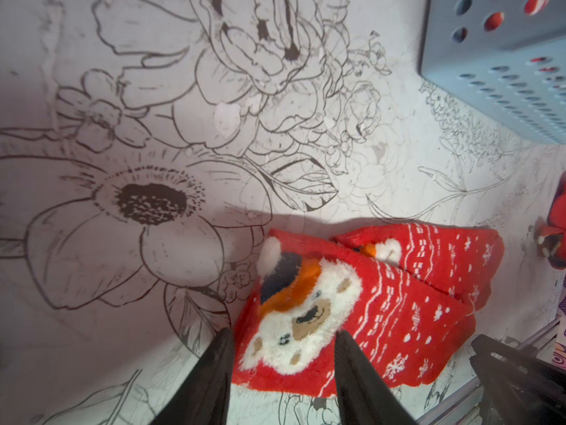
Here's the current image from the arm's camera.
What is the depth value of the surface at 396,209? 0.167 m.
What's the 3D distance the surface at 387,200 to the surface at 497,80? 0.091 m.
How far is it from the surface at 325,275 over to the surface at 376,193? 0.073 m.
